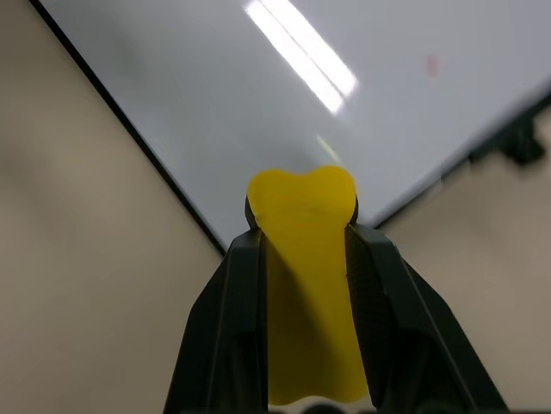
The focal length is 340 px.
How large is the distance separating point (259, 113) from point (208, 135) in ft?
0.085

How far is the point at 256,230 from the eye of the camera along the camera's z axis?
9.6 centimetres

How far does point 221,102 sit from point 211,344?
0.121 meters

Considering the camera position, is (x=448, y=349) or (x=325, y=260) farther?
(x=325, y=260)

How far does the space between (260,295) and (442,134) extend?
110 mm

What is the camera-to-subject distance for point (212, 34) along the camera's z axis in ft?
0.514

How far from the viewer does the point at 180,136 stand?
0.530 ft

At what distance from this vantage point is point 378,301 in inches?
2.74

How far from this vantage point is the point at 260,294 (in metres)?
0.070

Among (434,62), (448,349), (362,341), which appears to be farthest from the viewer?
(434,62)

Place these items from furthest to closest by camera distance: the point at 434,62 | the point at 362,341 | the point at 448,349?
the point at 434,62, the point at 362,341, the point at 448,349

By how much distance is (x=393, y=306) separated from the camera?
64 millimetres

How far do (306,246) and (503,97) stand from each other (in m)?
0.105

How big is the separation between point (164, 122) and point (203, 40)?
42 millimetres

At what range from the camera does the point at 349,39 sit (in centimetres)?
14.4

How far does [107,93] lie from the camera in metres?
0.171

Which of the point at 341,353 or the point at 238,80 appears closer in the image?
the point at 341,353

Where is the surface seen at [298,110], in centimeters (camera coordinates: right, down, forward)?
(1.2, -4.2, 15.0)

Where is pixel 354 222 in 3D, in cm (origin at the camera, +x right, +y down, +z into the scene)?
(2.4, 0.5, 9.8)

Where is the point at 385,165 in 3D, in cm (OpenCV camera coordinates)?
(4.8, -1.8, 14.4)

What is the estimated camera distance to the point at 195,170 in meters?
0.161

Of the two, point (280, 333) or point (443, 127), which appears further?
point (443, 127)

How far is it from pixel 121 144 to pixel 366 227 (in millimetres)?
135
